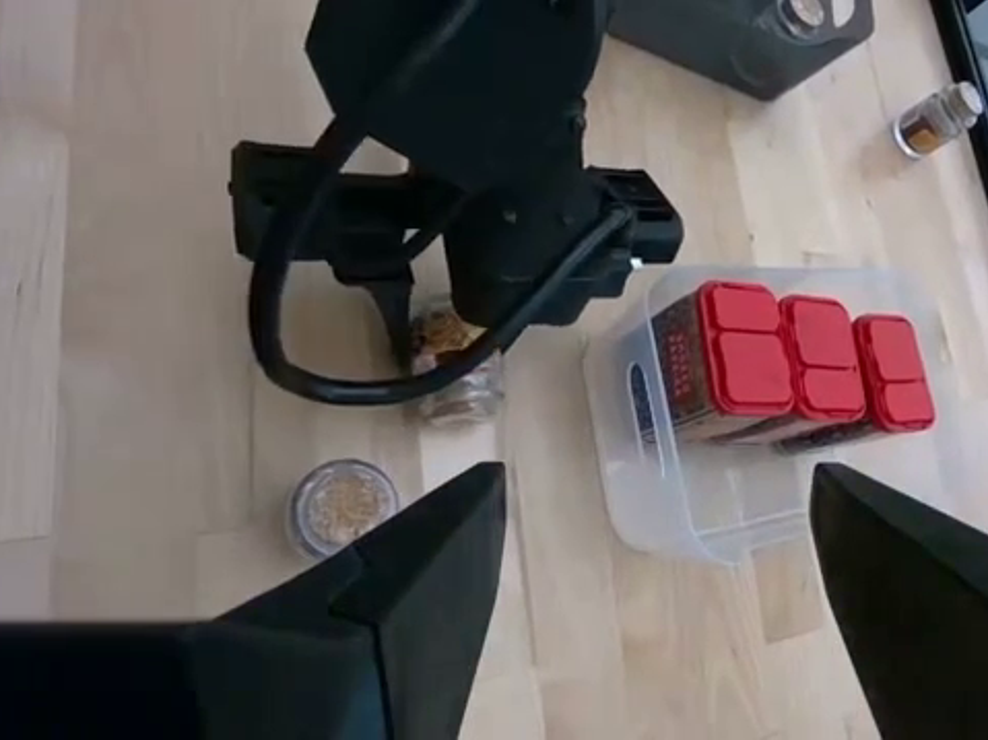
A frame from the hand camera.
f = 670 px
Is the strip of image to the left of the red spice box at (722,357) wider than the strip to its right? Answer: Yes
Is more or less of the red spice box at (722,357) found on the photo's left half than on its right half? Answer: Less
